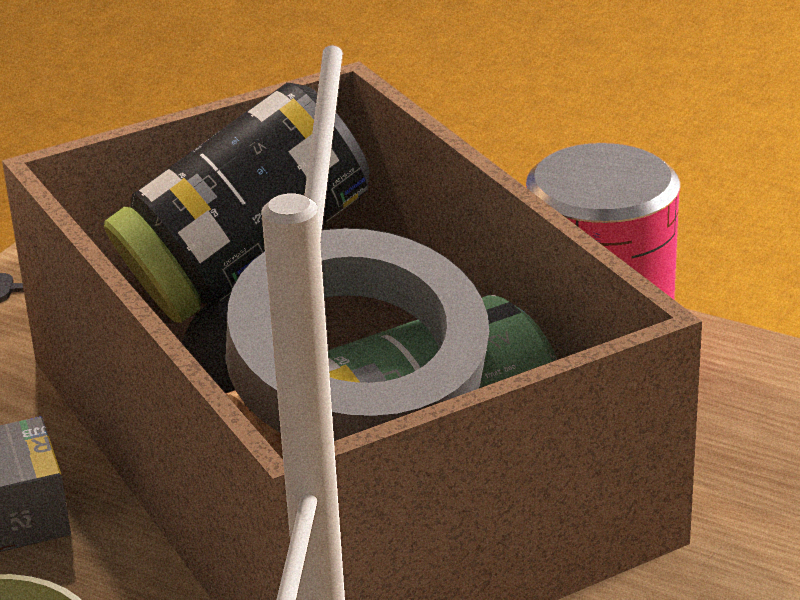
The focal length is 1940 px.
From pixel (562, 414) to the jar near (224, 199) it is 205 millimeters.
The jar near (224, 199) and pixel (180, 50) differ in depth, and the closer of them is the jar near (224, 199).
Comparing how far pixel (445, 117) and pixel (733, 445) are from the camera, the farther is pixel (445, 117).
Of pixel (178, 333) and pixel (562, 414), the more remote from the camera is pixel (178, 333).
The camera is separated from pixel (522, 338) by 868 millimeters.
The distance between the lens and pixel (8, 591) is 828 millimeters.
